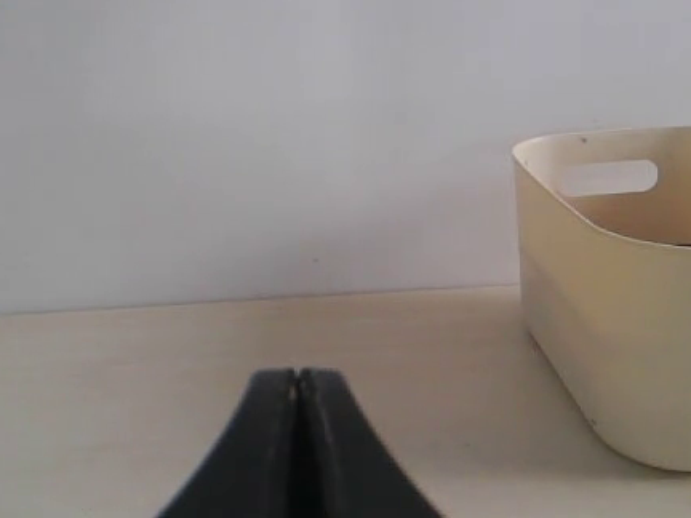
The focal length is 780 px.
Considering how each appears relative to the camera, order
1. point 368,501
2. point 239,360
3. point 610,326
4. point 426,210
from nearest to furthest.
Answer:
1. point 368,501
2. point 610,326
3. point 239,360
4. point 426,210

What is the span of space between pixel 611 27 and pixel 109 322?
0.481m

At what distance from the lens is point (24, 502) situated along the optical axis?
46.9cm

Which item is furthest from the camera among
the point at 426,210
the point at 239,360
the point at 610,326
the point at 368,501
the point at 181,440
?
the point at 426,210

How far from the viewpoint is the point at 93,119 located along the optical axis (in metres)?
0.635

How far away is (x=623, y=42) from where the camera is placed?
24.72 inches

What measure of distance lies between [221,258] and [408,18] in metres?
0.260

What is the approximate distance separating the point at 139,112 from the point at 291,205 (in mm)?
149

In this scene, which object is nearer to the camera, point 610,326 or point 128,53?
point 610,326

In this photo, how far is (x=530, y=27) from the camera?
61.9 cm

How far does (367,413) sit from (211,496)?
0.466 metres

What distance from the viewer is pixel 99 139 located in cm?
64.3

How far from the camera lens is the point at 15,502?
1.546ft

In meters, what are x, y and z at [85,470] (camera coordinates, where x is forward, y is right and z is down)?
(0.496, -0.164, 0.133)

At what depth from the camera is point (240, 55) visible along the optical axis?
61.8cm

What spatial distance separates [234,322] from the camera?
2.209 feet

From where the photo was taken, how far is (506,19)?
0.616 metres

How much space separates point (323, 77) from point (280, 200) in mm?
113

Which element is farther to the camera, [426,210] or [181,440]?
[426,210]

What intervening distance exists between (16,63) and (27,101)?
1.25 inches

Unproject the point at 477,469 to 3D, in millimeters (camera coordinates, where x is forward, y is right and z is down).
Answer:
(480, 77, 124)

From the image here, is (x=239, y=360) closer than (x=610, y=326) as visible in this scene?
No

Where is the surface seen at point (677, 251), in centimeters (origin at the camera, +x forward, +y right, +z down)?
(40.9, 16.5, -0.4)
